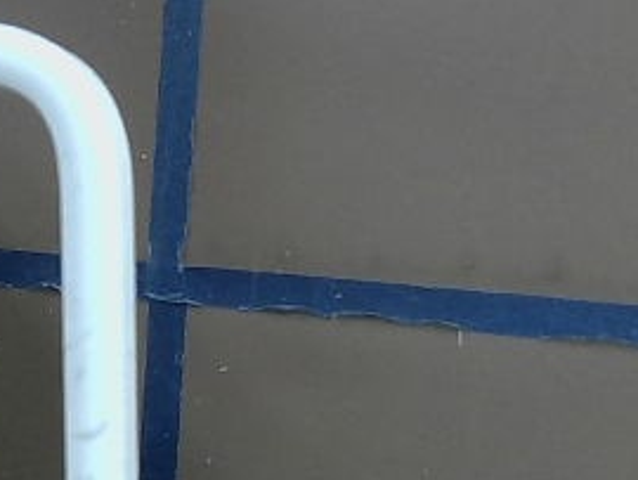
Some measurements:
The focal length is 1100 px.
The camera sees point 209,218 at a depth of 27.5 centimetres.
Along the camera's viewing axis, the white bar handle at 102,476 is 12.8 centimetres out.
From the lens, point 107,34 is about 27.6 centimetres away.
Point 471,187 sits 26.7 centimetres from the camera.
